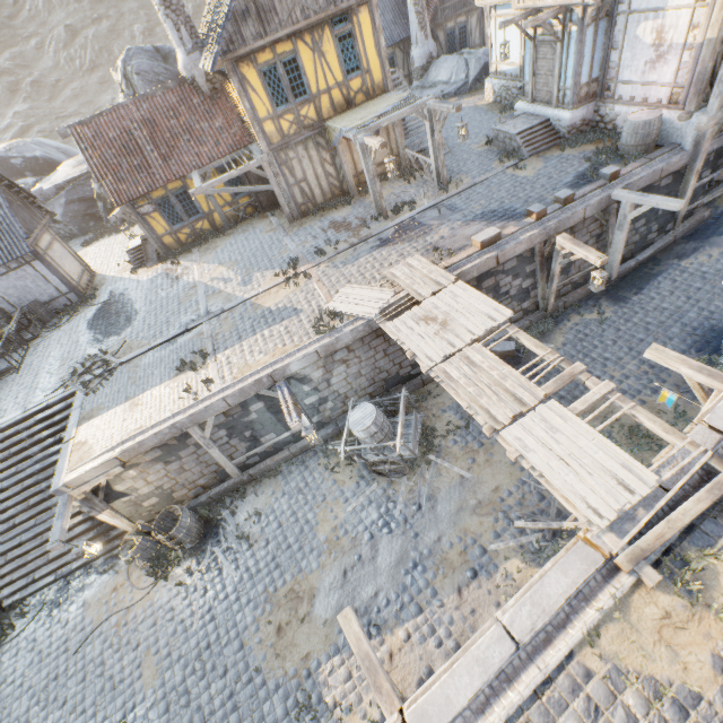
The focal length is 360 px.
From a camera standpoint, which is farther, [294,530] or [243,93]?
[243,93]

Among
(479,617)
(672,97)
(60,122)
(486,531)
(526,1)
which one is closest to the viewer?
(479,617)

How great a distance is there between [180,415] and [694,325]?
15.3 meters

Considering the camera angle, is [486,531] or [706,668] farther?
[486,531]

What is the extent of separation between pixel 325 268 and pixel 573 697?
1199 centimetres

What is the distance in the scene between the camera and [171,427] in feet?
32.2

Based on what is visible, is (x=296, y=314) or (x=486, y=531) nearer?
(x=486, y=531)

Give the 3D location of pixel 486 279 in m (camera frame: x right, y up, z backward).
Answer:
(3.89, 2.55, -11.27)

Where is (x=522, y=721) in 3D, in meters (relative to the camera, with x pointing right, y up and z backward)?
(1.98, -4.42, -4.45)

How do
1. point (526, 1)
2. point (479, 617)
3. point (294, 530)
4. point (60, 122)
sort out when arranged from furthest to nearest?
point (60, 122), point (526, 1), point (294, 530), point (479, 617)

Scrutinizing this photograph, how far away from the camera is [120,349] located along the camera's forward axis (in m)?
13.4

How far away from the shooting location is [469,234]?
11.8 m

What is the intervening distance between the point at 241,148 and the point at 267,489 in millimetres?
14625

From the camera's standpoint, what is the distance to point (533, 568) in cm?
813

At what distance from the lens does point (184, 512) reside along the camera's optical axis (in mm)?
10633

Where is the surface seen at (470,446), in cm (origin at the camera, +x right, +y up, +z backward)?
(315, -247, -1046)

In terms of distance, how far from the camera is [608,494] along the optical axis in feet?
18.1

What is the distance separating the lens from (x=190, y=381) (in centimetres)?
1095

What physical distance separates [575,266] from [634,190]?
8.64 ft

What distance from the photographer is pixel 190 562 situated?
10.6 meters

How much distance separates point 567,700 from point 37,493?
49.7ft

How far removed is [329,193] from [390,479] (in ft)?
41.5

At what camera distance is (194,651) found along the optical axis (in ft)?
29.6
